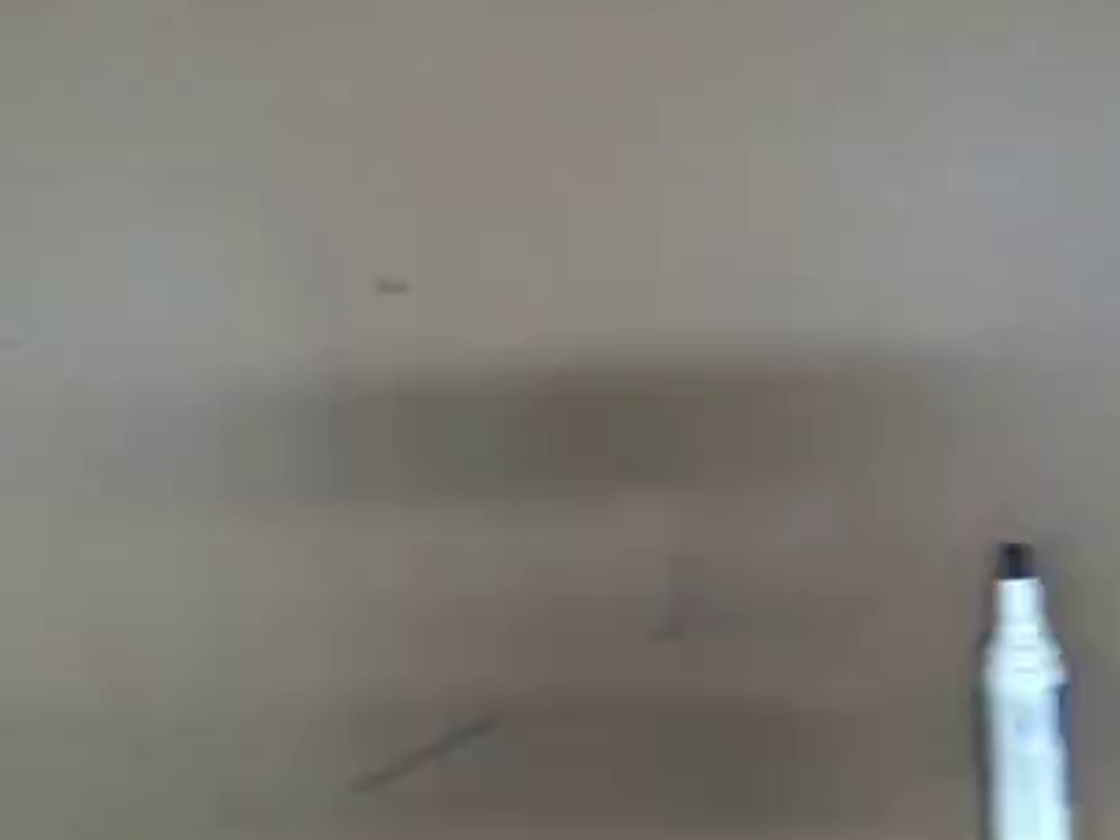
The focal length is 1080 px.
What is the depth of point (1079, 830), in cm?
24.2
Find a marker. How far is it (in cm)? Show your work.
Position in the image: (1027, 724)
Endpoints: (976, 765), (1067, 761)
Size in pixels = sqrt((1067 - 976)^2 + (765 - 761)^2) = 91 px
Real size ≈ 2.0 cm
Depth = focal length * real size / size in pixels = 1080 * 2.0 / 91 = 23.7 cm
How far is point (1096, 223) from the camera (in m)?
0.22
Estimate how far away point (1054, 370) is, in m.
0.23
